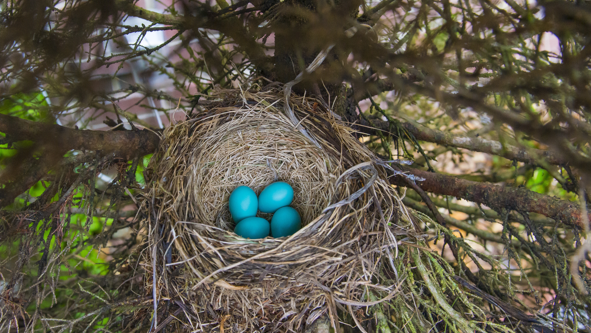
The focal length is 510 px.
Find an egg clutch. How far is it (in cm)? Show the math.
Position in the image: (264, 204)
Edge pixels: (228, 209), (300, 215)
Apparent span = √((300 − 228)² + (215 − 209)²) = 72 px
Physical span ≈ 5.9 cm
Distance from the camera = focal length × physical span ÷ apparent span = 510 × 5.9 ÷ 72 = 41.8 cm
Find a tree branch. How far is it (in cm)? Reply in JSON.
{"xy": [515, 202], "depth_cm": 34.5}
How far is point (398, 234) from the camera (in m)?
0.331
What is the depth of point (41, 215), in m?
0.302
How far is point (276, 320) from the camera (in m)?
0.315
